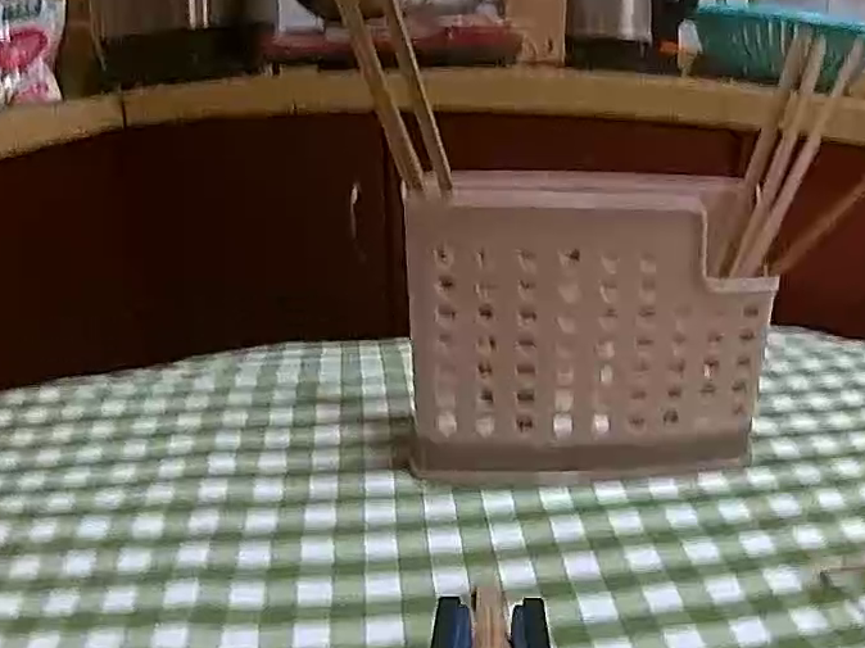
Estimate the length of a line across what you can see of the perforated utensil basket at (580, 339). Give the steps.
Actual size ≈ 18.0 cm
Edge pixels: (410, 327), (768, 319)
Apparent size = sqrt((768 - 410)^2 + (327 - 319)^2) = 358 px
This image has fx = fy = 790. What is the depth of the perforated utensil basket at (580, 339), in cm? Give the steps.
Depth = focal length * actual size / apparent size = 790 * 18.0 / 358 = 39.7 cm
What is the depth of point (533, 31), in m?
1.177
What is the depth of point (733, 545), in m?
0.359
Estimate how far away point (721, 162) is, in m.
0.743
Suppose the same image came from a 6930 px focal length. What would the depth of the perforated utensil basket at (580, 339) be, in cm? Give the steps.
Depth = focal length * actual size / apparent size = 6930 * 18.0 / 358 = 348.4 cm
